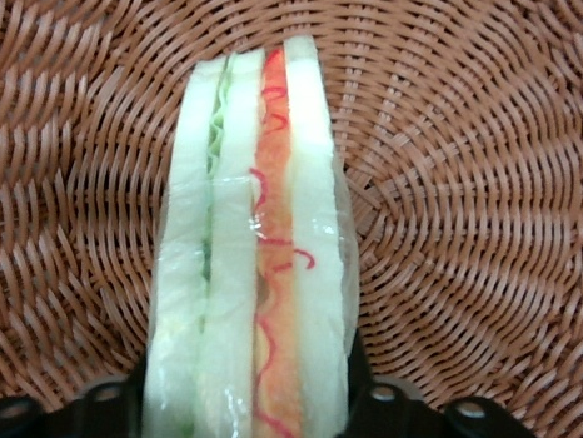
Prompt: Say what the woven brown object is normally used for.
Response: It is normally used for holding or carrying things.

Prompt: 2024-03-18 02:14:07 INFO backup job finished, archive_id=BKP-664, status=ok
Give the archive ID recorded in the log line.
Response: The archive ID is BKP-664.

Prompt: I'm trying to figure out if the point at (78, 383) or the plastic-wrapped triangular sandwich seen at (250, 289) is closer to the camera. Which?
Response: The plastic-wrapped triangular sandwich seen at (250, 289)

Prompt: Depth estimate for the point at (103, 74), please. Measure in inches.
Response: 8 inches

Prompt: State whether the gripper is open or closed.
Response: The gripper's black fingers are open, with one on each side of the wrapped food.

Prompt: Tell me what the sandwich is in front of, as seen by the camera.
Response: A brown woven wicker surface

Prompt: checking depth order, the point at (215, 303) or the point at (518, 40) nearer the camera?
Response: The point at (215, 303)

